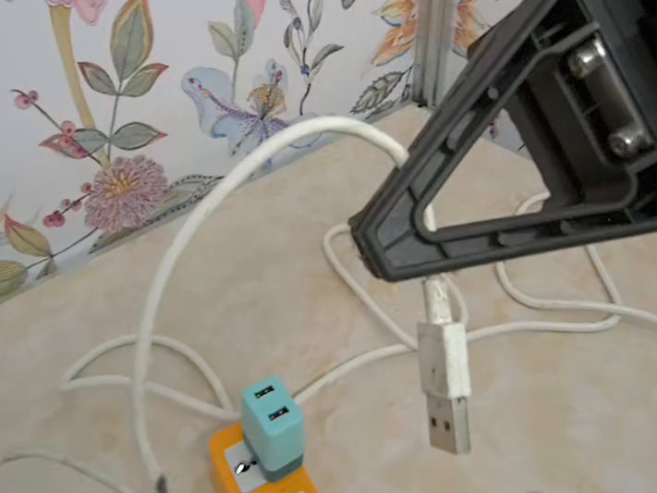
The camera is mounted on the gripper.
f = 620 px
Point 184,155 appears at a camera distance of 67.8cm.
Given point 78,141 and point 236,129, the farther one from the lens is point 236,129.
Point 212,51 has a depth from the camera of 64.3cm.
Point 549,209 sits 16.1cm from the camera.
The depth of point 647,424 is 47.7cm.
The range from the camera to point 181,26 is 60.5cm.
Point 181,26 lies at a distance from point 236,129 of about 14.0cm.
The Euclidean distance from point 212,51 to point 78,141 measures 16.2cm.
